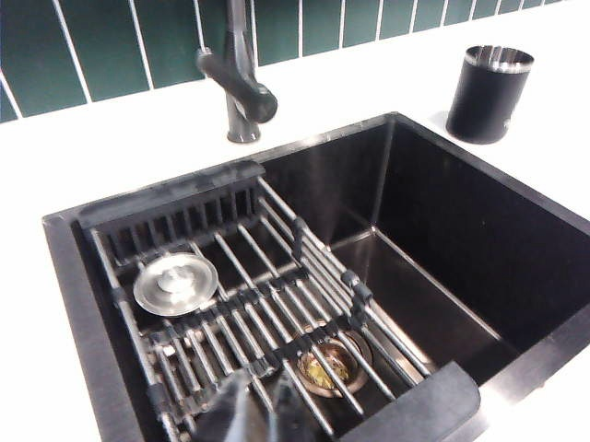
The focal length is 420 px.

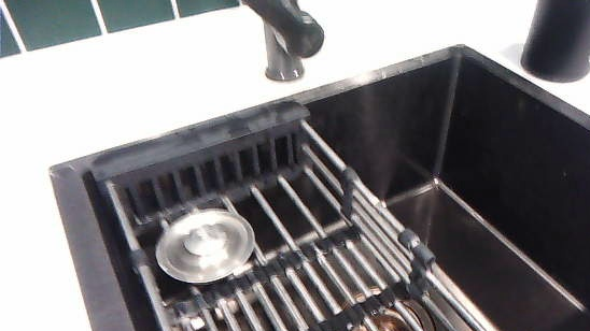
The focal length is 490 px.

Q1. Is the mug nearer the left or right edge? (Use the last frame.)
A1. Right.

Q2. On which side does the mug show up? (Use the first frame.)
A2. Right.

